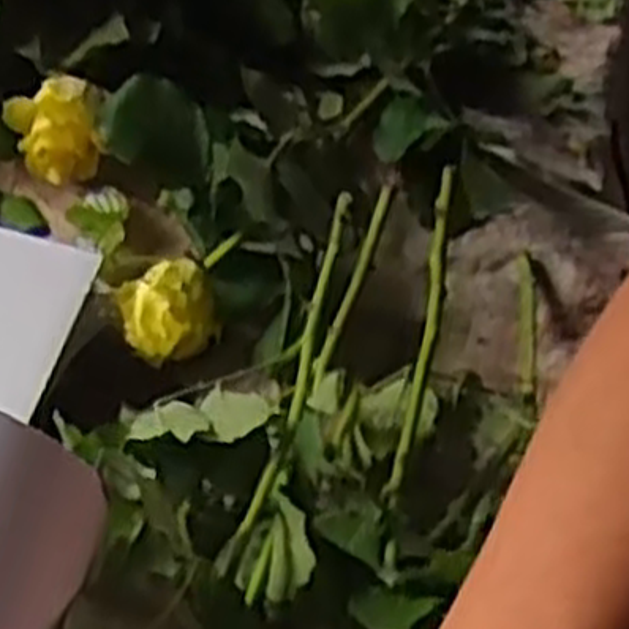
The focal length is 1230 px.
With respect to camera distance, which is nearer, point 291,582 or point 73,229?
point 291,582

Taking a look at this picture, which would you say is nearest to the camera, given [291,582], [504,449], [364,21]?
[291,582]

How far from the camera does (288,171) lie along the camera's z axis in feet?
2.094

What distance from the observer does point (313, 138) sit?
26.31 inches

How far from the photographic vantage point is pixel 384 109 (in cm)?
71.1

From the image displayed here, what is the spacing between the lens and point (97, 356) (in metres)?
0.566

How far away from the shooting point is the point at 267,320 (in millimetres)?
629

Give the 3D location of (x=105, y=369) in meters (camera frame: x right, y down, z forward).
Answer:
(-0.098, 0.026, 0.569)

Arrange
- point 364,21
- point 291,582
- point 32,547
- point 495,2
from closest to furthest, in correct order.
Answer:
point 32,547 < point 291,582 < point 364,21 < point 495,2

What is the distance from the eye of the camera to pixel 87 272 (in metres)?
0.587

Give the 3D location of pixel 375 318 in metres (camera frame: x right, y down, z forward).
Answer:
(0.031, 0.002, 0.652)

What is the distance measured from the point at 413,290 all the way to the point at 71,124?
0.201 m

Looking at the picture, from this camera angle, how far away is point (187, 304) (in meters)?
0.578

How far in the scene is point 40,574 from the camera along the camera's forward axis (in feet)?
1.096

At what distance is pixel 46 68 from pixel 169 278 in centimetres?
16.8

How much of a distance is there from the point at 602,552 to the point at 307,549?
137 mm

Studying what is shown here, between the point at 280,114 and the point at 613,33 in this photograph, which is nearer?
the point at 280,114

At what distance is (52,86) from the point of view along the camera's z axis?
0.654 metres

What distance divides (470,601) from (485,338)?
32.7cm

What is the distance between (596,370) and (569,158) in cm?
44.1

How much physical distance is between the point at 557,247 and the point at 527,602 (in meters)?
0.399

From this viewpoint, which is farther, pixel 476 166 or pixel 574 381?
pixel 476 166

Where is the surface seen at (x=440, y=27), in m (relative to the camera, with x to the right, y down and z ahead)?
(0.076, -0.176, 0.770)
